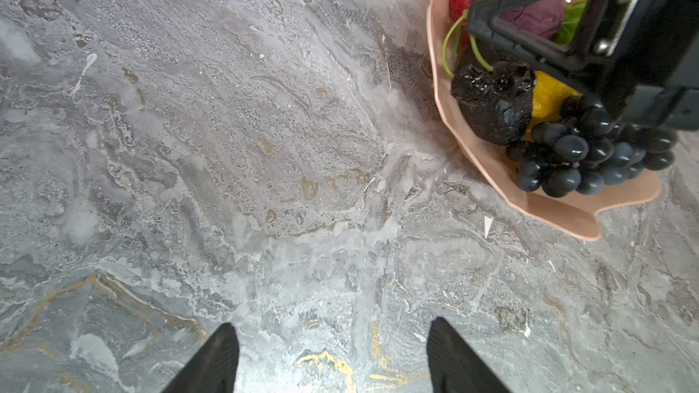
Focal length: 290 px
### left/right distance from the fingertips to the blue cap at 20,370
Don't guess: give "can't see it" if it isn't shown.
can't see it

### Check whether the dark avocado at 495,122 sits less than 0.4 m away from the jaw tips. Return a boolean. Don't guess: give "can't see it" if it isn't shown.
true

### Check the distance from my fingertips to the peach-pink fruit bowl at 553,210. Don't guess: give "can't see it" if it isn't shown.
0.215 m

